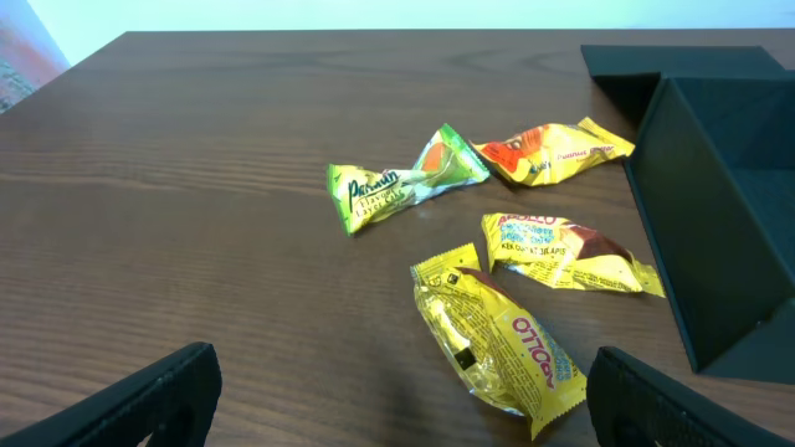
Operator: Suppose wrapping paper unrolled sideways across the frame reached the green packet located at [370, 194] first and the yellow packet located at [517, 371] second. Which edge, right or left, did it start at?
Robot: Left.
Operator: After rotating the photo 90 degrees clockwise, is the Apollo packet located at [553, 150] lower or higher than the green packet located at [370, 194]?
Robot: Lower.
